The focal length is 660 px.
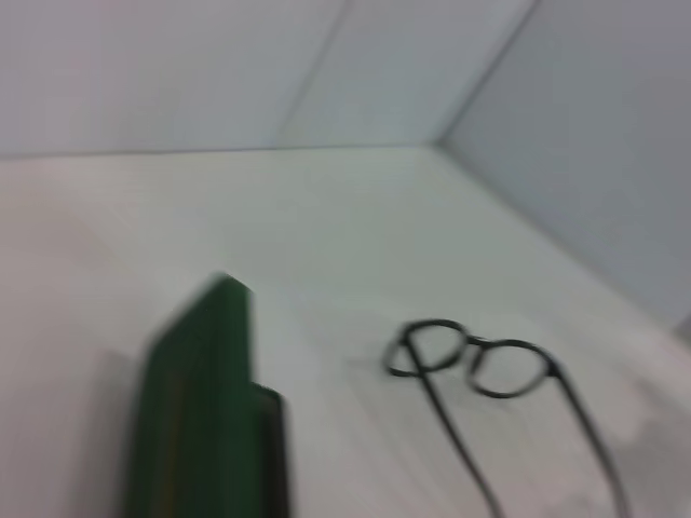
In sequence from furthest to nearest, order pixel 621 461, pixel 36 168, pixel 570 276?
pixel 570 276, pixel 621 461, pixel 36 168

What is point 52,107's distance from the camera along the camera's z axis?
1.326ft

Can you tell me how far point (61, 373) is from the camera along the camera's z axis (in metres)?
0.32

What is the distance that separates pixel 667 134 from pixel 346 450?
0.62 metres

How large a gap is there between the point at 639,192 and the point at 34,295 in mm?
717

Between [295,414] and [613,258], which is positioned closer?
[295,414]

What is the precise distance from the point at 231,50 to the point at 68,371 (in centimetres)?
27.0

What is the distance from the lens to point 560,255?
82.9 centimetres

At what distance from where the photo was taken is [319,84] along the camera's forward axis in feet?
1.99

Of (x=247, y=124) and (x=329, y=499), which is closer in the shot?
(x=329, y=499)

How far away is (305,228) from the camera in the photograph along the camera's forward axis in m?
0.55

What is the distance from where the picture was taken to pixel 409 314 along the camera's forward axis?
20.79 inches

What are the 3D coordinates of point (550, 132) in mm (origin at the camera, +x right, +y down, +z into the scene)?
(274, -168, 857)

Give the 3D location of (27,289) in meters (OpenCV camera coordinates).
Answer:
(-0.162, 0.015, 0.347)

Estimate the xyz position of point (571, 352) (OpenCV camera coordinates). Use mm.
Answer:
(221, 86, 627)

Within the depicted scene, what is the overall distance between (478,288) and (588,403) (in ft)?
0.46

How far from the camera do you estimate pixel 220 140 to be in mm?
557

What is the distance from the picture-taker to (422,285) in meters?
0.58

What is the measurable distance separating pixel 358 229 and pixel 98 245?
0.843 ft

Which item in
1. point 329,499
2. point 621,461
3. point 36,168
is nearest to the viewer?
point 329,499

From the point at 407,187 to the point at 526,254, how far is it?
0.535 ft

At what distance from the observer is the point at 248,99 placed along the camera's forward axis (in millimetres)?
544

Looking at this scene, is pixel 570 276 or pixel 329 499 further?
pixel 570 276
